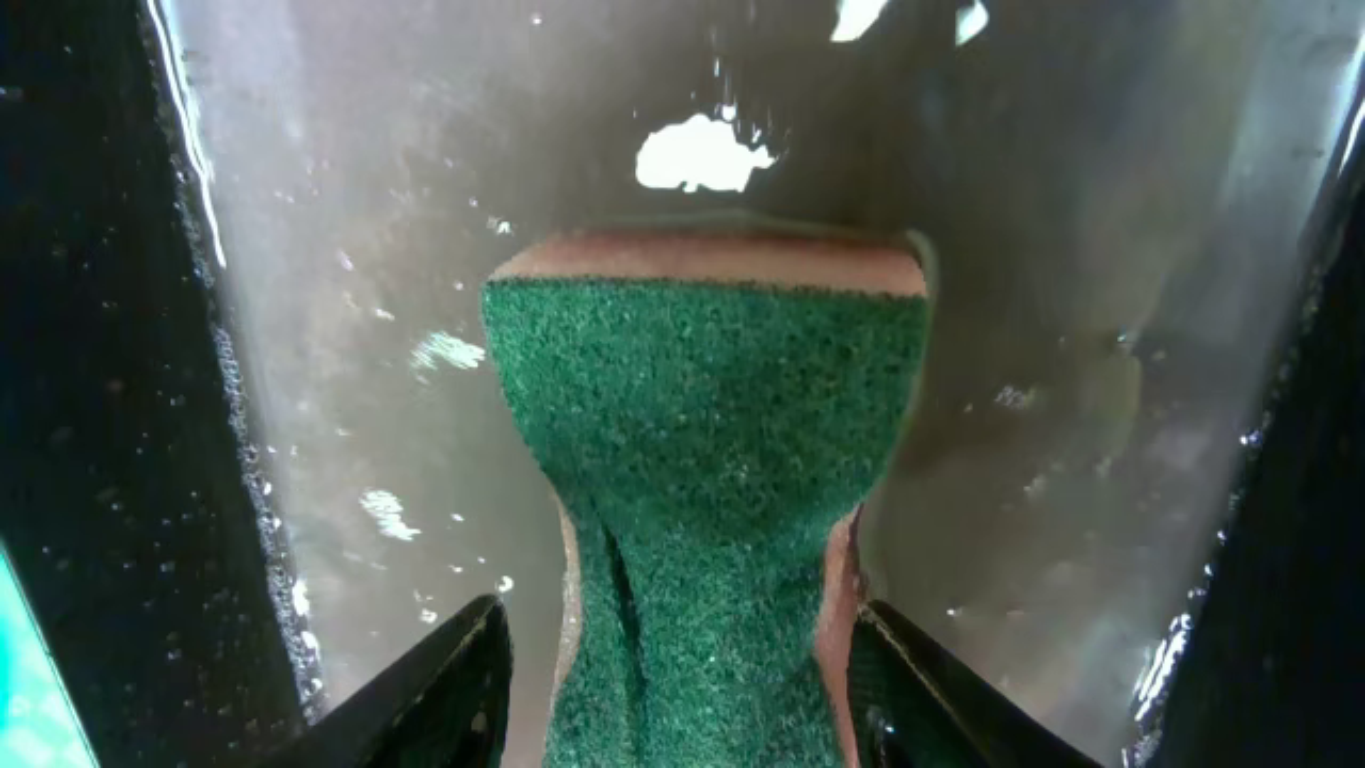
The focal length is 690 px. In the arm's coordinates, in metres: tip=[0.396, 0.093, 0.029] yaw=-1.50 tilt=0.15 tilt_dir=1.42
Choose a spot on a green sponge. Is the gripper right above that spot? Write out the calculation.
Green sponge: pixel (704, 406)
Going straight down, the gripper lands at: (675, 631)
Offset right in the image ≈ 0.003 m
Offset up in the image ≈ 0.033 m
Image right, in the arm's axes = (cos(yaw), sin(yaw)) = (cos(-1.50), sin(-1.50)) = (0.071, -0.997)
Image up, in the arm's axes = (-sin(yaw), cos(yaw)) = (0.997, 0.071)
Move = offset right × image right + offset up × image up = 0.003 × (0.071, -0.997) + 0.033 × (0.997, 0.071) = (0.033, -0.001) m
Goal = tip + move = (0.396, 0.093) + (0.033, -0.001) = (0.429, 0.092) m
Distance to move = √(0.033² + (-0.001)²) = 0.033 m
Lined up (within 0.02 m)? 0.033 ≥ 0.02, so no
